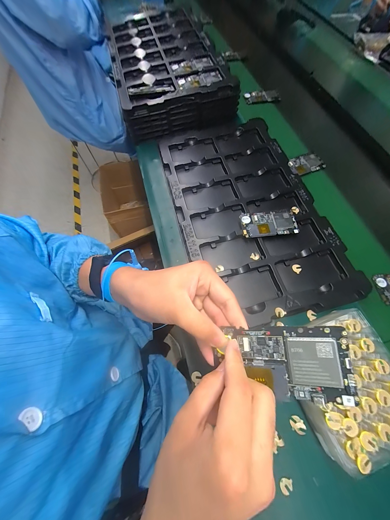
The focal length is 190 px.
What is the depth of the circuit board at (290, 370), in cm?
18.7
